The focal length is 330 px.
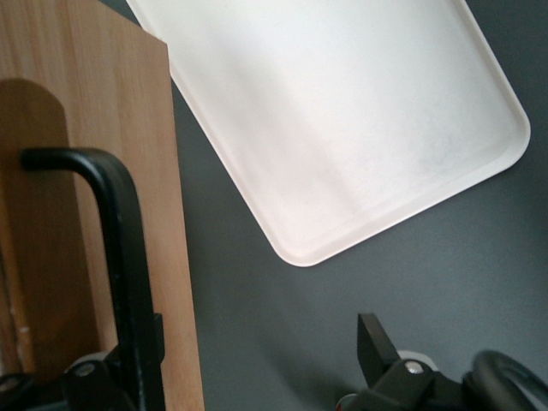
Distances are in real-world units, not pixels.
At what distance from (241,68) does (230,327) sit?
29.9 cm

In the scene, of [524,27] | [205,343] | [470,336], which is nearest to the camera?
[524,27]

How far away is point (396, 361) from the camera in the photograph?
3.97 inches

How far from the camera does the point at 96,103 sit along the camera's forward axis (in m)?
0.142

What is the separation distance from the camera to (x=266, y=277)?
382 millimetres

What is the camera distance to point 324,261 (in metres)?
0.364

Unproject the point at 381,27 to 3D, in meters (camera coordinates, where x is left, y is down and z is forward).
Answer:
(-0.097, -0.168, 0.309)

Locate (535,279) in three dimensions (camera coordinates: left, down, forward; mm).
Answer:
(-254, 73, 322)

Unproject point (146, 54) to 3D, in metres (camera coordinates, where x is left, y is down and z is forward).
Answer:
(0.072, -0.083, 0.179)

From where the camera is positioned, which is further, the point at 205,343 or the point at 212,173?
the point at 205,343

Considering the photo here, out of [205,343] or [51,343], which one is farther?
[205,343]

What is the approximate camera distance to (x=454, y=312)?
0.345 metres

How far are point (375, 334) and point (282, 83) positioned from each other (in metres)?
0.279

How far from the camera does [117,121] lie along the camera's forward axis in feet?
0.507

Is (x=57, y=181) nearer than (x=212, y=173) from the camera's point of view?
Yes

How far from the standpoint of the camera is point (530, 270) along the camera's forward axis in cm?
32.2

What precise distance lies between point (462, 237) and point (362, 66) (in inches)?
7.76

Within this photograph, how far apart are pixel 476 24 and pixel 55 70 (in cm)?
32.7

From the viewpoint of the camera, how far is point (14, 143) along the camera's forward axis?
0.343 ft

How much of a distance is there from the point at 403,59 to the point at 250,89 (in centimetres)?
15.2

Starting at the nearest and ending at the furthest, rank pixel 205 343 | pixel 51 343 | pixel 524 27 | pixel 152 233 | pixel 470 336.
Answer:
pixel 51 343 → pixel 152 233 → pixel 524 27 → pixel 470 336 → pixel 205 343

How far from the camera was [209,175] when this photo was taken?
37.3 centimetres

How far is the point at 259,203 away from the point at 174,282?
0.179m
